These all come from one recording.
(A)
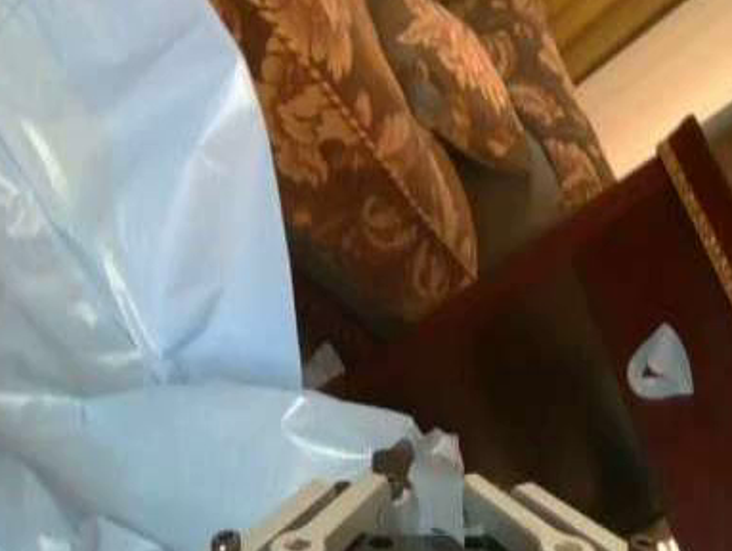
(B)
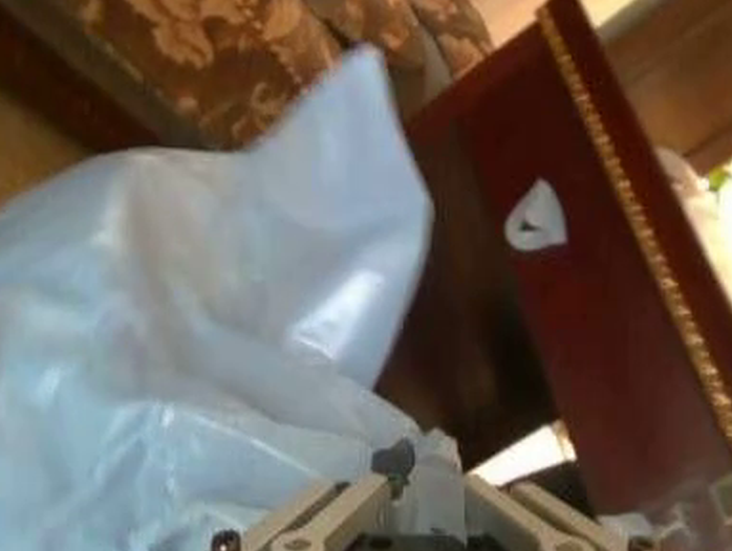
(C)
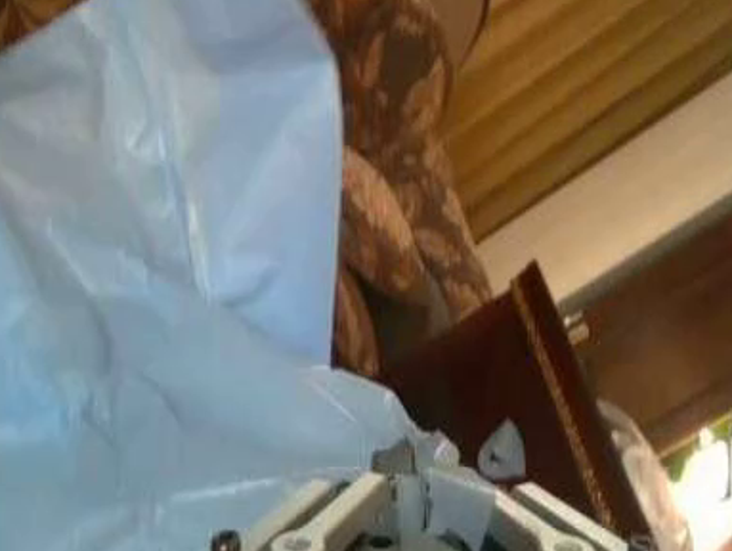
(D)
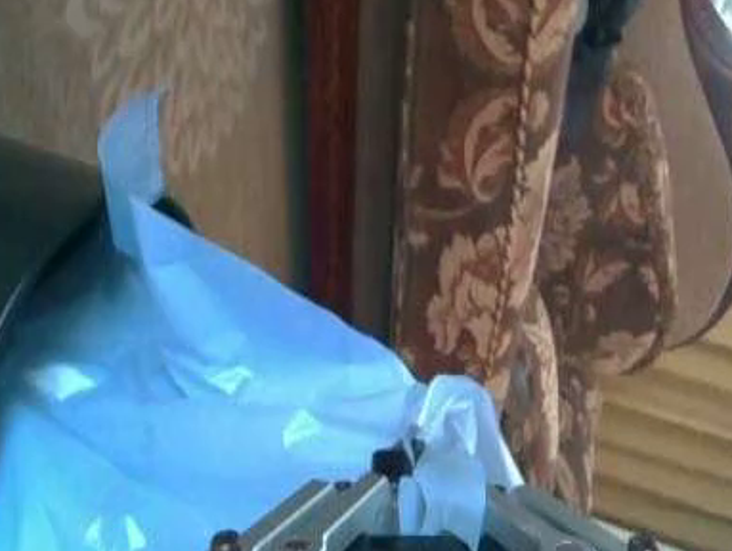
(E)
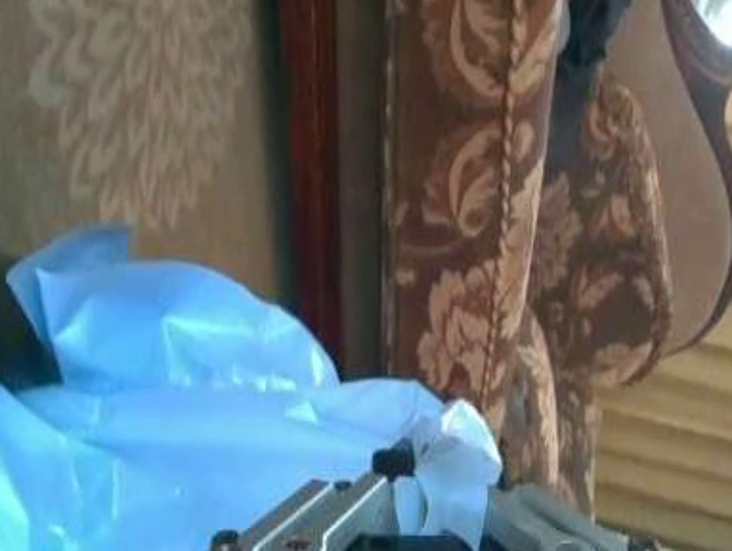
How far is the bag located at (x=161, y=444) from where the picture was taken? 23.7 centimetres
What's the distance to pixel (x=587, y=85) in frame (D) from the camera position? 130.7 centimetres
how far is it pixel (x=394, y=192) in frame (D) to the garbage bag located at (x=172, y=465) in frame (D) 76.4 centimetres
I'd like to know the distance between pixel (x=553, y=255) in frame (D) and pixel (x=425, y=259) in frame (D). 77.7 centimetres
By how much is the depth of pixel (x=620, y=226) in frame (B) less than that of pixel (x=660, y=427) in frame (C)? 248.3 centimetres
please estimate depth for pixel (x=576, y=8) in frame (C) 296.9 centimetres
